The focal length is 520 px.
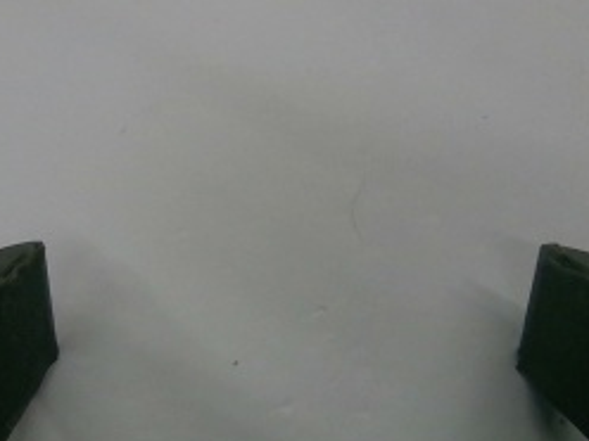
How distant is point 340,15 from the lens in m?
0.147

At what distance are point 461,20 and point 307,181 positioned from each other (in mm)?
69

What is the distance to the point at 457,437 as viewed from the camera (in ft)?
0.327

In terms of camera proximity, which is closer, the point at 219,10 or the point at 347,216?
the point at 347,216

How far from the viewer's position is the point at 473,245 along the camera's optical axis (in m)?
0.118

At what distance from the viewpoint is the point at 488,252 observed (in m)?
0.118

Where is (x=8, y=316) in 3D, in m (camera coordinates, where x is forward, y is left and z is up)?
(0.070, 0.042, -0.014)

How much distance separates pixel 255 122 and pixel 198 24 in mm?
37

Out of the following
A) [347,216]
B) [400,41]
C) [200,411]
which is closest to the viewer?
[200,411]

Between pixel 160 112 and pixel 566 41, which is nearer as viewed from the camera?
pixel 160 112

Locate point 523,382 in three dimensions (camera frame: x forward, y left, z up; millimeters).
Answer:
(106, -45, -32)

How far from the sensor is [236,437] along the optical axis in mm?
95

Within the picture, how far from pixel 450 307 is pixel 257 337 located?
0.134 ft

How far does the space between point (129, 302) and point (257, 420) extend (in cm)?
3.5

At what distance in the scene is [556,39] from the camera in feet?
0.489

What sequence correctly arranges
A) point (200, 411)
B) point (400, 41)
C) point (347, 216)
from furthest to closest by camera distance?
point (400, 41)
point (347, 216)
point (200, 411)

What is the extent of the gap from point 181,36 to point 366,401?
10.3 cm

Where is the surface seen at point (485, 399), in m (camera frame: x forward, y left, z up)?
(0.104, -0.037, -0.035)

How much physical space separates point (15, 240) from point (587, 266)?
107mm

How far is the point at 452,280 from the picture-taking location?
114 mm

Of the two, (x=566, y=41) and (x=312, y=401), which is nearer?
(x=312, y=401)

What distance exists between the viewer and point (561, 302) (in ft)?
0.269

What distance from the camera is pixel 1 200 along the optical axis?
112 mm
